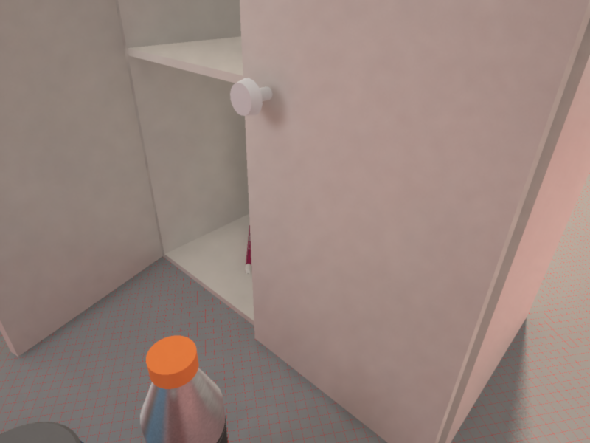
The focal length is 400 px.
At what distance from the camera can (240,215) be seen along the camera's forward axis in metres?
0.713

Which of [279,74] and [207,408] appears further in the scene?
[279,74]

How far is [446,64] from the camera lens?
21.5 cm

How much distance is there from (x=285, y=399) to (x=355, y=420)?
0.074 metres

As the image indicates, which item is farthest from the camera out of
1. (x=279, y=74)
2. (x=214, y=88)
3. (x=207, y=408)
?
(x=214, y=88)

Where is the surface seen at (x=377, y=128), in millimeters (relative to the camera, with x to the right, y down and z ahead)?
(53, -60, 259)

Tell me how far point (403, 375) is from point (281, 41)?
27.5cm

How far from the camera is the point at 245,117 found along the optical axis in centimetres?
34.5

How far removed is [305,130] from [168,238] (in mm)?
381

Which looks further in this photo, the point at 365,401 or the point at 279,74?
the point at 365,401

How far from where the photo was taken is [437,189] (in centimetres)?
24.6

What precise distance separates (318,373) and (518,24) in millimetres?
348

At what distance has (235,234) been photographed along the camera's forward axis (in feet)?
2.195

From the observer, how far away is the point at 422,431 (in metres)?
0.338

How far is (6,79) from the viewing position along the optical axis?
37.0 centimetres

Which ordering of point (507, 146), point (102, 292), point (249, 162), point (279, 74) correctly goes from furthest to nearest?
1. point (102, 292)
2. point (249, 162)
3. point (279, 74)
4. point (507, 146)

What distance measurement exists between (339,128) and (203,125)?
0.353 metres

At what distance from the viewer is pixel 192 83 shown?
0.547m

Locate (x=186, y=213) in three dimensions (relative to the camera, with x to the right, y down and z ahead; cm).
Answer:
(-16.8, -1.2, 62.1)

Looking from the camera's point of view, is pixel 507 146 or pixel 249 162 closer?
pixel 507 146

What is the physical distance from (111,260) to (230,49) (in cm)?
31.0

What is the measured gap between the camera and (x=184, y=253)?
62.0 centimetres

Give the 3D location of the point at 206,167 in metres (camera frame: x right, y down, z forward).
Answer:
(-0.135, -0.082, 0.618)
